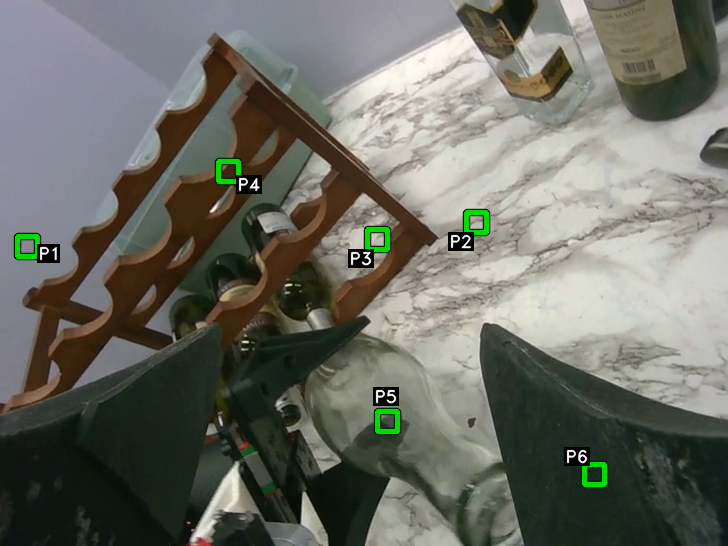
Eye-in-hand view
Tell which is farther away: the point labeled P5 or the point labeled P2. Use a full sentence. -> Between the point labeled P5 and the point labeled P2, the object deeper in the scene is the point labeled P2.
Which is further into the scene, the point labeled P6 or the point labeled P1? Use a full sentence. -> Comparing the point labeled P6 with the point labeled P1, the object at greater depth is the point labeled P1.
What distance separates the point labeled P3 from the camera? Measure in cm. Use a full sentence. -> From where the picture was taken, the point labeled P3 is about 58.9 centimetres away.
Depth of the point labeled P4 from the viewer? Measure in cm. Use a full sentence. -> In camera coordinates, the point labeled P4 has a depth of 38.5 centimetres.
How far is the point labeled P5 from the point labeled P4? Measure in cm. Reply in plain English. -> Straight-line distance, the point labeled P5 to the point labeled P4: 25.0 centimetres.
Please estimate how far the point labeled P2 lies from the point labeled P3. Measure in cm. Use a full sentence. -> The distance separating the point labeled P2 and the point labeled P3 is roughly 14.5 centimetres.
